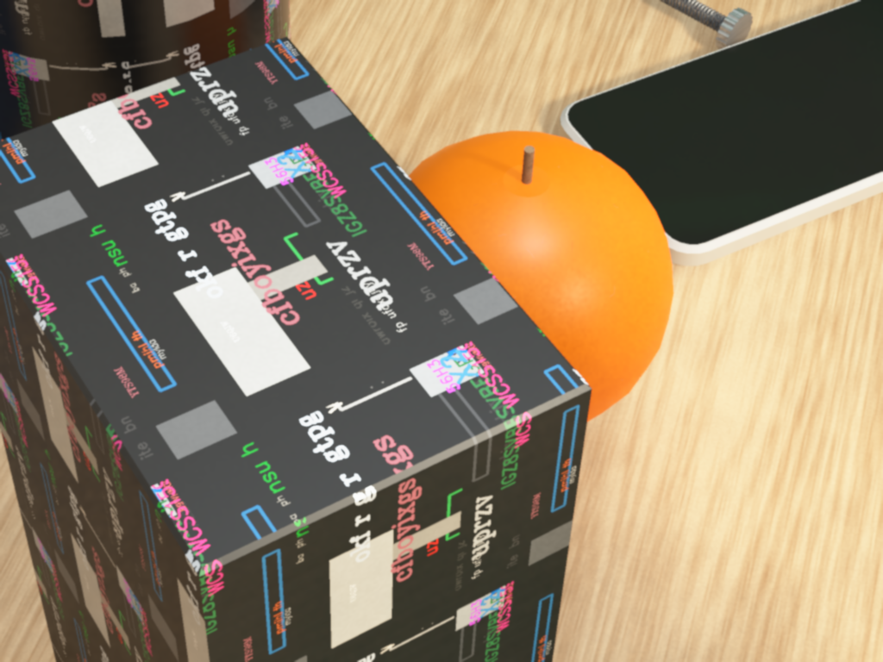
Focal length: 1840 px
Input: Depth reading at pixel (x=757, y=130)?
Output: From where the picture was taken, pixel (x=757, y=130) is about 0.547 metres away.
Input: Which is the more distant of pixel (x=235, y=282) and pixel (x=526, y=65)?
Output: Looking at pixel (x=235, y=282) and pixel (x=526, y=65), the one further back is pixel (x=526, y=65).
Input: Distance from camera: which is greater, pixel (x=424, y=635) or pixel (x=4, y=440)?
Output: Checking pixel (x=424, y=635) against pixel (x=4, y=440), the farther from the camera turns out to be pixel (x=4, y=440).
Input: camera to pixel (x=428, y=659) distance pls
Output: Pixel (x=428, y=659) lies at roughly 0.305 metres from the camera.
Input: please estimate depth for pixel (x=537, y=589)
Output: The camera sees pixel (x=537, y=589) at a depth of 0.309 metres.
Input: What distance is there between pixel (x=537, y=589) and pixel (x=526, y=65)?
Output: The actual distance between pixel (x=537, y=589) and pixel (x=526, y=65) is close to 0.296 metres.
